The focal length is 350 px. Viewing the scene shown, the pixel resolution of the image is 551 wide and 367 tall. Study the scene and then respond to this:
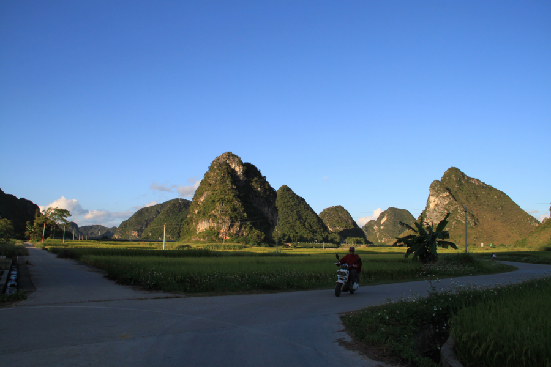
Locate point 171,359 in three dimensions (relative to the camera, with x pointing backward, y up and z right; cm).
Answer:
(-386, -192, -113)

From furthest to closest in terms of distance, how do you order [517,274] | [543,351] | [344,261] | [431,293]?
[517,274] > [344,261] > [431,293] > [543,351]

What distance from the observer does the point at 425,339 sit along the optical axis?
19.6 ft

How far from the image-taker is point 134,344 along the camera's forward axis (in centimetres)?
441

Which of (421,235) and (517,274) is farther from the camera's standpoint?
(421,235)

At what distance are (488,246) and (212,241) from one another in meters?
57.1

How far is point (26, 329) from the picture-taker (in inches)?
197

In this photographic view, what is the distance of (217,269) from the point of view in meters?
13.0

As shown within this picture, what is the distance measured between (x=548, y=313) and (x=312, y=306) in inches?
166

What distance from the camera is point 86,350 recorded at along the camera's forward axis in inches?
162

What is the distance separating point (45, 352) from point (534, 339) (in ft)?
17.3

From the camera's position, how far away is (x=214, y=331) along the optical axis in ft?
16.8

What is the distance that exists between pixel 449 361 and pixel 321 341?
1.59 metres

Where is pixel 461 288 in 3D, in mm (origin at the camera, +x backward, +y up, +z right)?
(-7855, -2326, 4116)

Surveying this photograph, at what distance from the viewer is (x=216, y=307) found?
23.7ft

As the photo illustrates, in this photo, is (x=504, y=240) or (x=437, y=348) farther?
(x=504, y=240)

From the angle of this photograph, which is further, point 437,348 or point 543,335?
point 437,348

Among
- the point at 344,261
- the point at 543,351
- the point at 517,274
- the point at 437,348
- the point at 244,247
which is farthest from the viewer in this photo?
the point at 244,247

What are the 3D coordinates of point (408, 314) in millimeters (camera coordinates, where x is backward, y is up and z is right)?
(-6020, -2219, 2260)

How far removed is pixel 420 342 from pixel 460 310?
86 centimetres

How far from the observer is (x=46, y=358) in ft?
12.4

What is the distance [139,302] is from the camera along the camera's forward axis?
7648mm

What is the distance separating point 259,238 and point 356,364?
70.3 m
